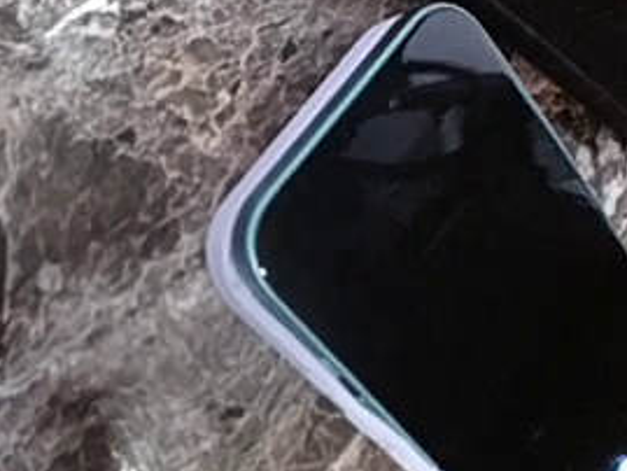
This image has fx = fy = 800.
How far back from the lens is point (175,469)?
0.147 meters.
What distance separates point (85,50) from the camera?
0.139 meters.
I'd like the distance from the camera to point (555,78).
0.193 meters.
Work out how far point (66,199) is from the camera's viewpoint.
0.137 meters.
